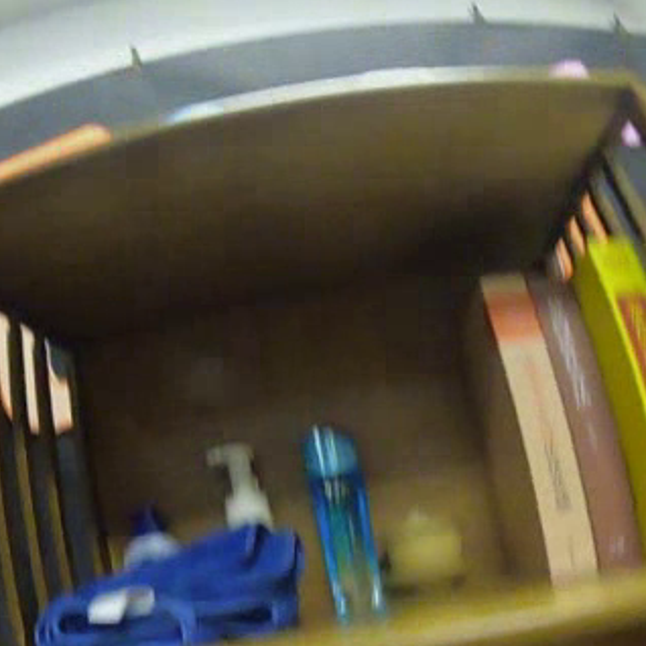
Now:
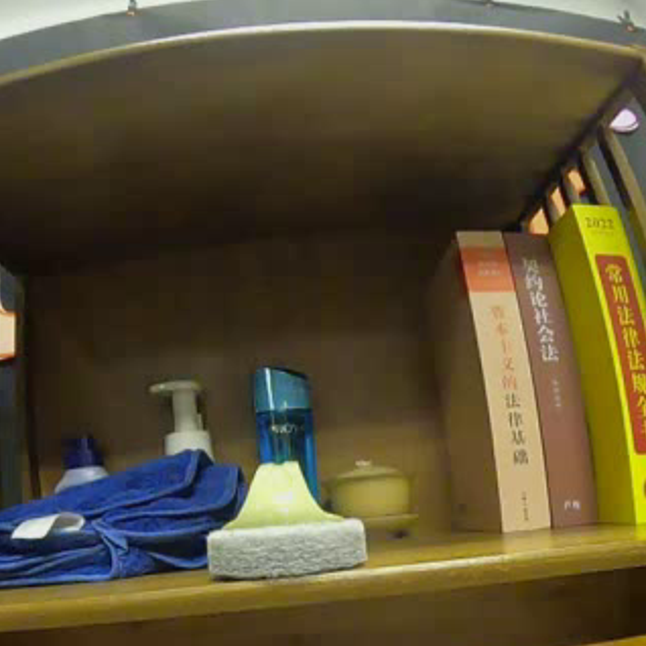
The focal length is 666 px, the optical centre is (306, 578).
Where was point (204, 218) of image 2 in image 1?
[238, 283]
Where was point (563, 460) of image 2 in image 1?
[604, 503]
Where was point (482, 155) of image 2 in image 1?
[496, 196]
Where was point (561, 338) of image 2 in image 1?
[592, 381]
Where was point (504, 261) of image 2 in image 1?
[529, 306]
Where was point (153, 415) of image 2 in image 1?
[211, 481]
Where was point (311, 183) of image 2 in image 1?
[336, 242]
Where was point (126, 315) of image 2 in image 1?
[176, 382]
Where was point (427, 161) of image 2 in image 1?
[443, 209]
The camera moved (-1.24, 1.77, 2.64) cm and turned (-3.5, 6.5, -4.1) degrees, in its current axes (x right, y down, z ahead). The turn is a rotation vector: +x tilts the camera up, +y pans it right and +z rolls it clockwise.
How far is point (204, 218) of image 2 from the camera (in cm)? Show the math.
In image 1: (238, 283)
Lens distortion: too large to triangulate
Depth ≈ 59.4 cm
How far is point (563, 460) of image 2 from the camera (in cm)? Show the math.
In image 1: (604, 503)
Lens distortion: too large to triangulate
Depth ≈ 49.1 cm
